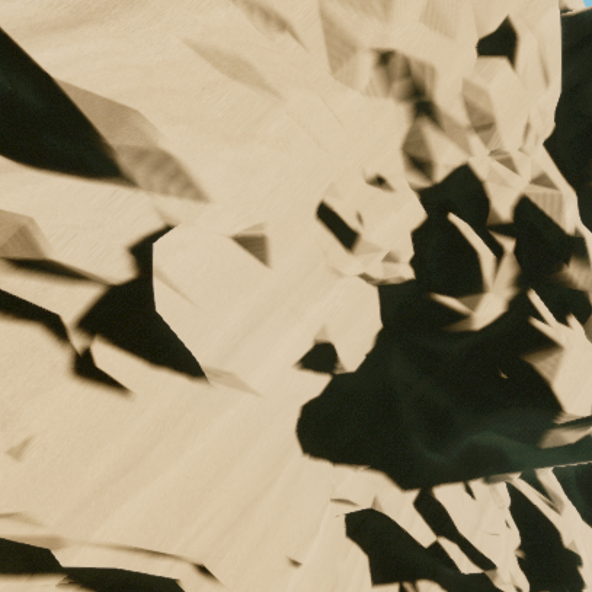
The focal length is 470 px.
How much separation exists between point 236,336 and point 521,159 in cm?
749

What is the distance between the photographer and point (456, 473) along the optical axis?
14.1 metres

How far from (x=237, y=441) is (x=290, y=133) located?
5559 mm

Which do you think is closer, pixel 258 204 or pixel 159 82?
pixel 159 82

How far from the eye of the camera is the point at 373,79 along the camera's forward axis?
26.0ft

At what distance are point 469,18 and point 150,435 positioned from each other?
883 cm

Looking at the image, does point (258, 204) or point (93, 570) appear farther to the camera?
point (93, 570)

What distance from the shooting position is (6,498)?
655 cm

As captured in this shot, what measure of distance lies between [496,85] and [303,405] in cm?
773

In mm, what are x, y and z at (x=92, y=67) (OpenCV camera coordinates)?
(-2127, -2434, 5025)

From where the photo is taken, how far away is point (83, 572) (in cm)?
814

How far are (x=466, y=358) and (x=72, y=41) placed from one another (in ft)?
29.6

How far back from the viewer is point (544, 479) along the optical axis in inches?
621

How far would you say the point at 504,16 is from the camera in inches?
326

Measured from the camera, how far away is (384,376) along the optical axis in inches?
465

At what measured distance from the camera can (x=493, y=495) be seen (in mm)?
14918

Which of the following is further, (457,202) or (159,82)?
(457,202)

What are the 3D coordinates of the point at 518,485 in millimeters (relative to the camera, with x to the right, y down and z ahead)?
(7709, 6463, 15737)

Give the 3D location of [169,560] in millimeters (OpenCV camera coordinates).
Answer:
(-1963, 4207, 8002)

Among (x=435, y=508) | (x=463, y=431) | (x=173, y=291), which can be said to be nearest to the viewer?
(x=173, y=291)

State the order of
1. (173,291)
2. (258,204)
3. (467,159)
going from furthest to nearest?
1. (467,159)
2. (258,204)
3. (173,291)

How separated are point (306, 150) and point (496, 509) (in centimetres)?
1328

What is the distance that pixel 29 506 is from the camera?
6669mm
